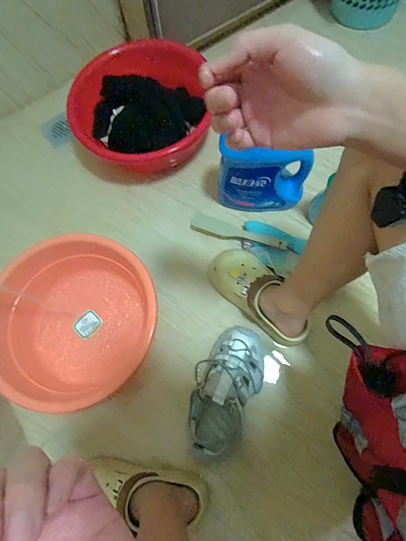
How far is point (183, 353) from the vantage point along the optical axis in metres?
0.700

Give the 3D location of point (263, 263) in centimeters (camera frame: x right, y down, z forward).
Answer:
(13.4, -1.6, 71.8)

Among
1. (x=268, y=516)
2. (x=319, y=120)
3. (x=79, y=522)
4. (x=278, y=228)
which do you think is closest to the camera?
(x=79, y=522)

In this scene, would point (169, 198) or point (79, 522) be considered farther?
point (169, 198)

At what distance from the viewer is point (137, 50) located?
2.496 feet

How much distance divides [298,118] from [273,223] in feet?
1.763

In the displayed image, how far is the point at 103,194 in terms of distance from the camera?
836mm

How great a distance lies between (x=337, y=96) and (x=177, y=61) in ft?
2.284

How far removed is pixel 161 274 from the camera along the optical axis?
755 mm

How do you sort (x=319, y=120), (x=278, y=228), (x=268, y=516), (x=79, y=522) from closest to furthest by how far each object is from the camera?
(x=79, y=522) < (x=319, y=120) < (x=268, y=516) < (x=278, y=228)

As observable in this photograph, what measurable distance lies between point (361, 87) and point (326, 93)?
2.3cm

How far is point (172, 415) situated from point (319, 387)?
306mm

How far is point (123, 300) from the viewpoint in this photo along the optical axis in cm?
73.9

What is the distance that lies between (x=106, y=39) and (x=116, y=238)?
57.5 cm

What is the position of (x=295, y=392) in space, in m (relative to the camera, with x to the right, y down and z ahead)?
(0.189, 0.251, 0.664)

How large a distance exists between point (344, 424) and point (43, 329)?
0.620 metres

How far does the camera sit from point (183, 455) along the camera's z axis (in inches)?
24.46

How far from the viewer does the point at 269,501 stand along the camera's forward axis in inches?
23.32

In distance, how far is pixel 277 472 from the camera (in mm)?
610

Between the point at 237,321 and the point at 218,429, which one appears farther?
the point at 237,321

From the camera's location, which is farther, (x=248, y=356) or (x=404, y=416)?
(x=248, y=356)

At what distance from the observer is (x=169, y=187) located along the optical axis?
2.689ft

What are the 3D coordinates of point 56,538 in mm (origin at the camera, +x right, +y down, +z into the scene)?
(-66, 121, 146)
